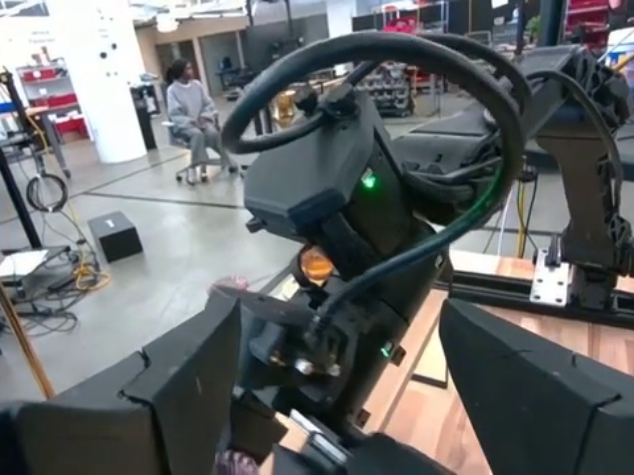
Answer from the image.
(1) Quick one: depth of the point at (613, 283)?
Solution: 629 mm
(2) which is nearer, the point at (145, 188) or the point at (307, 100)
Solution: the point at (307, 100)
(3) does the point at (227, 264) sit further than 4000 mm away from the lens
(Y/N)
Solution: N
